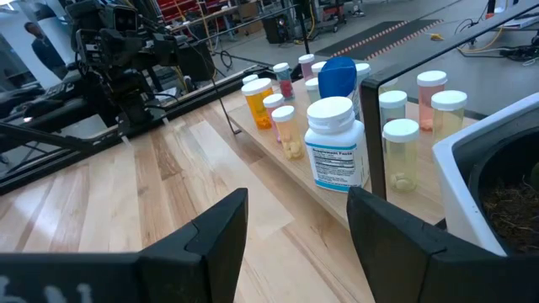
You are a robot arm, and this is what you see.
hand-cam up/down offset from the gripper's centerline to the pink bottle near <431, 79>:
up 2.9cm
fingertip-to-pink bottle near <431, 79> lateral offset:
right 15.0cm
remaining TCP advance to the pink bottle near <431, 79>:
18.7cm
